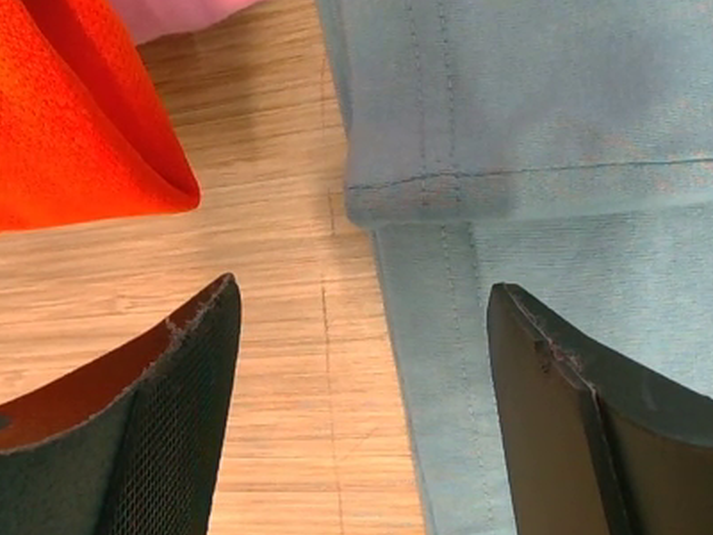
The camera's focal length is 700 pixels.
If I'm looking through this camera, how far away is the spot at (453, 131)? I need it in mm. Somewhere near 161 millimeters.
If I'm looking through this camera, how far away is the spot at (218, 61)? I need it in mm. Somewhere near 173 millimeters.
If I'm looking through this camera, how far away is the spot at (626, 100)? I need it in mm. Somewhere near 148 millimeters.
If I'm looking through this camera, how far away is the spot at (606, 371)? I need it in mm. Somewhere near 96 millimeters.
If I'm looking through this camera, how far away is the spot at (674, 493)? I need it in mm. Somewhere near 61 millimeters.
